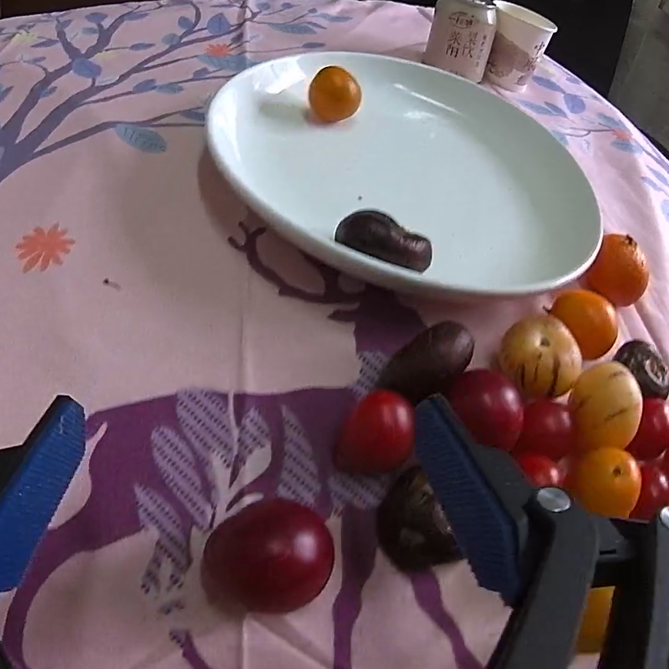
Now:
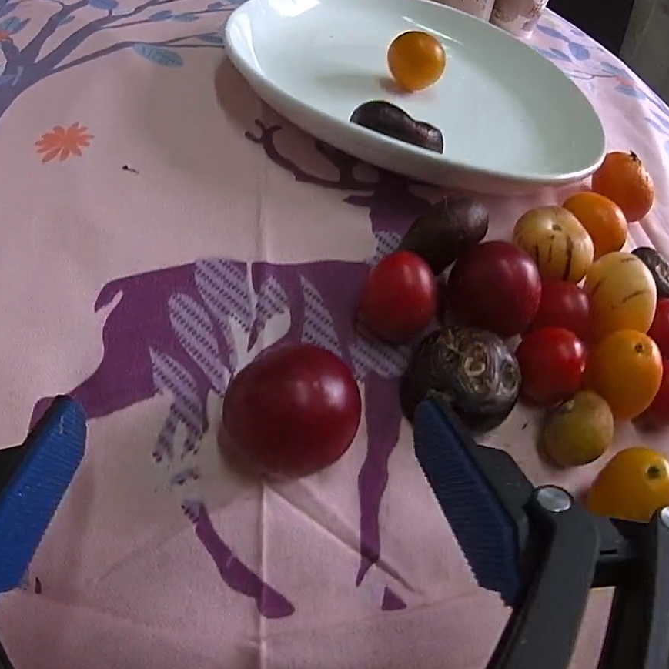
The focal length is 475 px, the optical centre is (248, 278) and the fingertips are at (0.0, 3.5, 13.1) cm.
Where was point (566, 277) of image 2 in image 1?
[551, 395]
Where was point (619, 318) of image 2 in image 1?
[601, 436]
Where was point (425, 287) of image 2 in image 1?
[403, 425]
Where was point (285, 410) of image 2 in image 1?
[261, 561]
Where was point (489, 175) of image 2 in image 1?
[478, 293]
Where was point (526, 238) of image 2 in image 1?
[513, 356]
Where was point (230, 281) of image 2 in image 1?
[212, 413]
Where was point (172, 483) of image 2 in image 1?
[160, 613]
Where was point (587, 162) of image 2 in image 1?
[582, 261]
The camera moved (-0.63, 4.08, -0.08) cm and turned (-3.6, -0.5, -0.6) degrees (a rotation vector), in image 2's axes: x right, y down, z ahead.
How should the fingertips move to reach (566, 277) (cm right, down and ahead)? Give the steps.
In image 1: (551, 395)
Lens distortion: too large to triangulate
Depth by eye ≈ 17.2 cm
Right of the camera ≈ 13.7 cm
Down from the camera ≈ 0.0 cm
Offset = (right, down, depth) - fingertips = (13.7, 0.0, 17.2) - (0.0, 3.5, 13.1) = (13.7, -3.5, 4.1) cm
If I closed now, would that point be between the fingertips? no
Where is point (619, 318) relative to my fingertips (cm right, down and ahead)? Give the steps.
In image 1: (601, 436)
Lens distortion: too large to triangulate
Depth by eye ≈ 15.3 cm
Right of the camera ≈ 15.5 cm
Down from the camera ≈ 1.7 cm
Offset = (right, down, depth) - fingertips = (15.5, 1.7, 15.3) - (0.0, 3.5, 13.1) = (15.5, -1.8, 2.2) cm
If I closed now, would that point be between the fingertips? no
